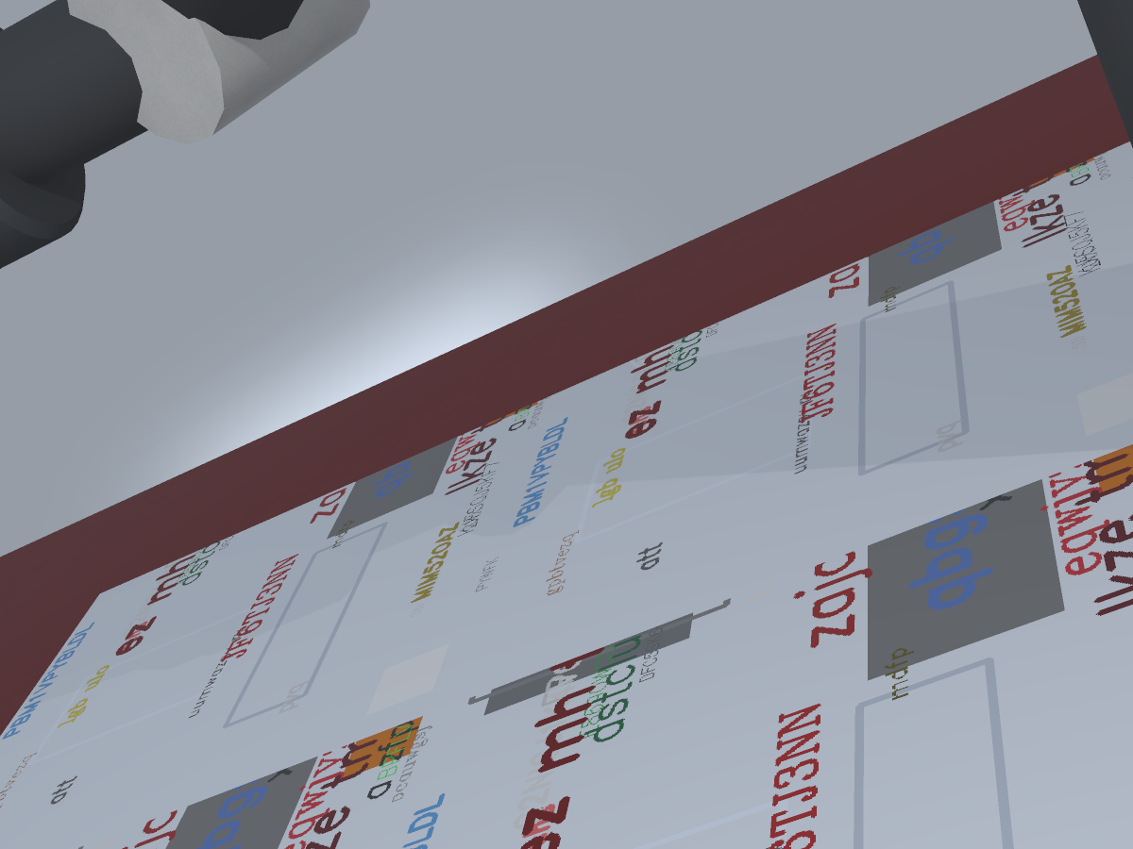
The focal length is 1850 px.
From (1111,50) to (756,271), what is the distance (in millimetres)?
4010

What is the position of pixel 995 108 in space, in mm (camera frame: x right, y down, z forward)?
(995, -732, 4284)

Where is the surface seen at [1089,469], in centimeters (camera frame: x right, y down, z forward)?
(20.7, 1.8, 73.2)

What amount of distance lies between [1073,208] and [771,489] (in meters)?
0.246

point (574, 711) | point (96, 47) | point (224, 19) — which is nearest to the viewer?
point (224, 19)

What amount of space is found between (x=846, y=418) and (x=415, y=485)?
322mm

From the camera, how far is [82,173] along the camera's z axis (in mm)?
522

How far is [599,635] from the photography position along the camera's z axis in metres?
0.823

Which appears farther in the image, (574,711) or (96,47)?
(574,711)

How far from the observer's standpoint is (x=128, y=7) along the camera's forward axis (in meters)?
0.453

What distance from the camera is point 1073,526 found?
701 millimetres

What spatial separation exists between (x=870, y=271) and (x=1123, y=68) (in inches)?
34.52

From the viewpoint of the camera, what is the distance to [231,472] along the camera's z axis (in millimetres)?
4891

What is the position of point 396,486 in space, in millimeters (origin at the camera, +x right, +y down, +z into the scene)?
(-104, 38, 1131)

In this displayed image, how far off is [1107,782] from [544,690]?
296 mm

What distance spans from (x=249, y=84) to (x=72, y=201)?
0.265ft

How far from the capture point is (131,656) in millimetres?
1109

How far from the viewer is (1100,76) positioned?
4.109m

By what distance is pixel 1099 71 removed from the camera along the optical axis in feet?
13.597

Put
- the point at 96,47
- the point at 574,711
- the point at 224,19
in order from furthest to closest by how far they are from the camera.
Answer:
the point at 574,711
the point at 96,47
the point at 224,19

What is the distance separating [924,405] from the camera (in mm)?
856

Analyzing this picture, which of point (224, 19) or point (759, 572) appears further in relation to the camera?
point (759, 572)
